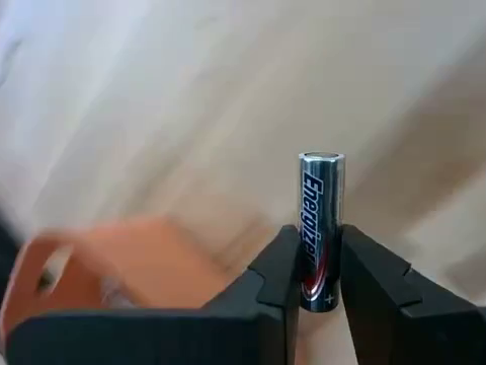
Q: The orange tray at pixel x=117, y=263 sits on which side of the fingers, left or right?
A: Left.
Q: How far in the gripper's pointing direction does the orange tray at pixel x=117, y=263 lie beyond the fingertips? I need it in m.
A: 0.031 m.
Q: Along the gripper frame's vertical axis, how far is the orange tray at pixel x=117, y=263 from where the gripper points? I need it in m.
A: Down 0.029 m.
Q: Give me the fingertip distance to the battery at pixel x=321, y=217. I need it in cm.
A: 2.2 cm.
